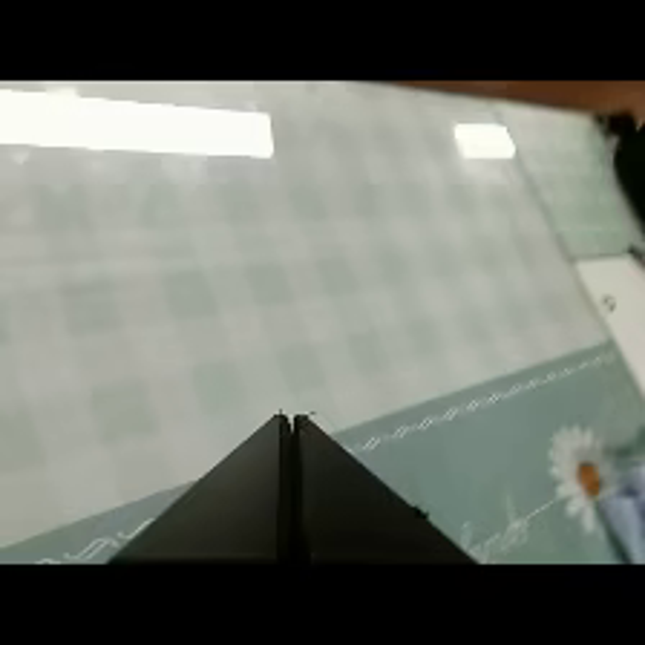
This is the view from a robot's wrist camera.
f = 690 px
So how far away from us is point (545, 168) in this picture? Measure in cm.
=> Maybe 87.1 centimetres.
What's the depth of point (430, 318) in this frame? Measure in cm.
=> About 65.0 centimetres.
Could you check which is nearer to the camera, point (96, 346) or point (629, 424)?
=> Point (96, 346) is closest.
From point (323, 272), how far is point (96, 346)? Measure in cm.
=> My estimate is 21.8 centimetres.
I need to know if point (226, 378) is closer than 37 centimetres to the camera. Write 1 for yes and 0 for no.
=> 0
